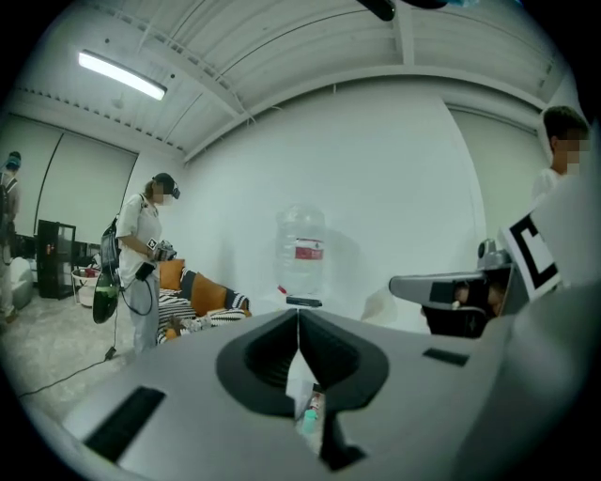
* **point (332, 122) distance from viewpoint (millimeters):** 1003
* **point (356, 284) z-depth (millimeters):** 785
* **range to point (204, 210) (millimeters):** 1710
